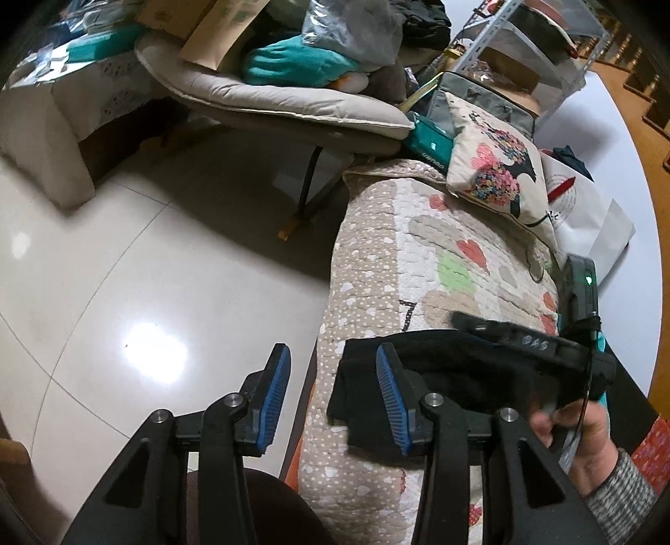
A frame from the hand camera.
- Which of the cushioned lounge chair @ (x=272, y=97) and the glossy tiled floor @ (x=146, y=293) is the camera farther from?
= glossy tiled floor
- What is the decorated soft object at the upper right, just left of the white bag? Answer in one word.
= Pillow
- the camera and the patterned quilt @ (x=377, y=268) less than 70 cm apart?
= Yes.
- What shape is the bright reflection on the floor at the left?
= It is a roughly oval patch of light.
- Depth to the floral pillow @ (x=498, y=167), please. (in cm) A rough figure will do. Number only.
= 44
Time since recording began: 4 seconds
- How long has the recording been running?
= 4 seconds
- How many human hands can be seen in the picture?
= Just one
